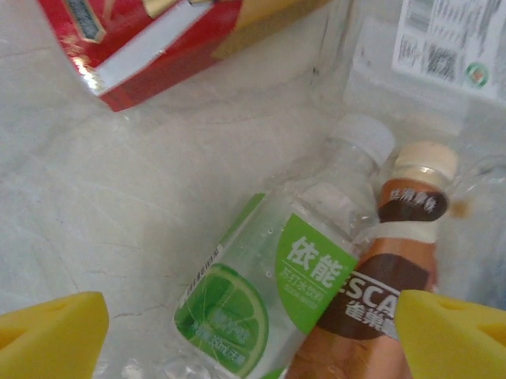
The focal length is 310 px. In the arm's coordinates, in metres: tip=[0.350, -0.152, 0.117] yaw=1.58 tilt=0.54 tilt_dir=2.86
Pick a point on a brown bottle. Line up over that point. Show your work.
Brown bottle: pixel (353, 343)
Going straight down, the gripper lands at: (234, 278)
Gap right in the picture ≈ 0.055 m
Gap up in the picture ≈ -0.033 m
Picture right, in the arm's axes = (cos(yaw), sin(yaw)) = (cos(1.58), sin(1.58)) = (-0.009, 1.000)
Picture up, in the arm's axes = (-sin(yaw), cos(yaw)) = (-1.000, -0.009)
Move = gap right × picture right + gap up × picture up = 0.055 × (-0.009, 1.000) + (-0.033) × (-1.000, -0.009) = (0.033, 0.055) m
Goal = tip + move = (0.350, -0.152) + (0.033, 0.055) = (0.383, -0.097) m
Length of the move = √(0.033² + 0.055²) = 0.064 m
Already lined up (within 0.02 m)? 0.064 ≥ 0.02, so no
